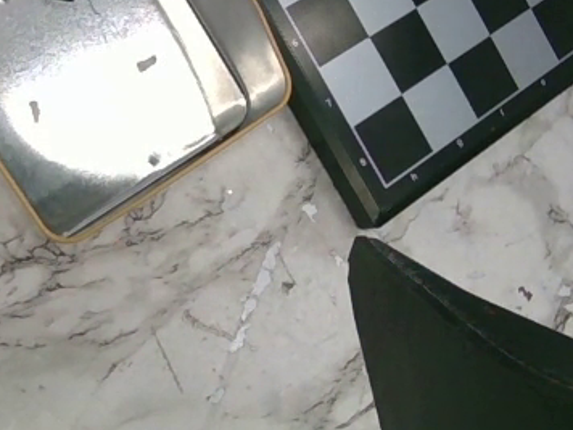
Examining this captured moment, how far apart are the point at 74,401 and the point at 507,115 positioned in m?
0.251

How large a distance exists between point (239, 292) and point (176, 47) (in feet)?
0.377

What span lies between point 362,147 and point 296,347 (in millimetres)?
98

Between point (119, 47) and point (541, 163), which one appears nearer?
point (119, 47)

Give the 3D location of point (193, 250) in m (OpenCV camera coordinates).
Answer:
(-0.042, 0.016, 0.313)

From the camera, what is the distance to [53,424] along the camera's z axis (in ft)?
0.931

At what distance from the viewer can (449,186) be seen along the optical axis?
0.374 meters

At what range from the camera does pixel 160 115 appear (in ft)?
1.000

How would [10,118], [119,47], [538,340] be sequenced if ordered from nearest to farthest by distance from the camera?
[538,340] → [10,118] → [119,47]

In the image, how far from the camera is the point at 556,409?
77mm

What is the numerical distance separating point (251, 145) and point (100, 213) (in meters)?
0.079

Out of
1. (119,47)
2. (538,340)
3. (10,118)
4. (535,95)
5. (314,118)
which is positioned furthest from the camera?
(535,95)

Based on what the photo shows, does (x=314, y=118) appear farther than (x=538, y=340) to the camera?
Yes

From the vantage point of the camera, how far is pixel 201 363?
0.313 m

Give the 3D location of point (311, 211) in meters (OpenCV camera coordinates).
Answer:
(0.010, -0.002, 0.339)

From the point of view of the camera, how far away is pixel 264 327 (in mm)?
327

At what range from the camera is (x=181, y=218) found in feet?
1.018

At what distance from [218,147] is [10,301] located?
0.108m

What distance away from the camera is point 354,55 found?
33.3 centimetres

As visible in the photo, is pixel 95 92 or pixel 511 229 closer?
pixel 95 92

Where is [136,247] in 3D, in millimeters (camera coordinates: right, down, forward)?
(-66, 14, 301)

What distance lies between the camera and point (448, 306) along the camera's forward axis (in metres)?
0.107

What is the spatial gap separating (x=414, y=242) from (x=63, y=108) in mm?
185
